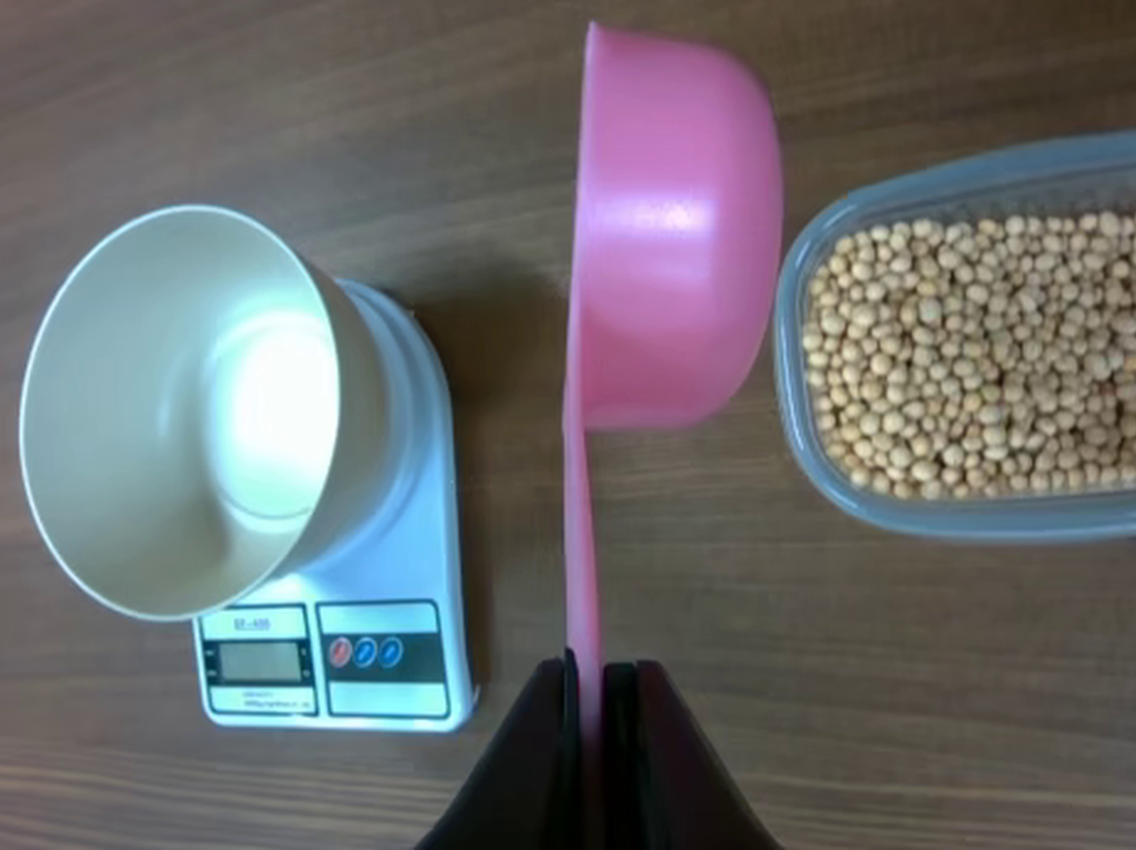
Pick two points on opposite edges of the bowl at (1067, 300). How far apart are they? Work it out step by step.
True size ≈ 12.2 cm
Edges: (1046, 143), (1099, 539)
Apparent size = sqrt((1099 - 1046)^2 + (539 - 143)^2) = 400 px
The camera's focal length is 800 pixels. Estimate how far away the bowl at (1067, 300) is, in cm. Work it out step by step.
Depth = focal length * true size / apparent size = 800 * 12.2 / 400 = 24.4 cm
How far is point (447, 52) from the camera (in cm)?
41.3
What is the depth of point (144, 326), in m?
0.367
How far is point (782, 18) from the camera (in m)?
0.354
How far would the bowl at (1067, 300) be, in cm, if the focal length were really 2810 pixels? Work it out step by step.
Depth = focal length * true size / apparent size = 2810 * 12.2 / 400 = 85.7 cm
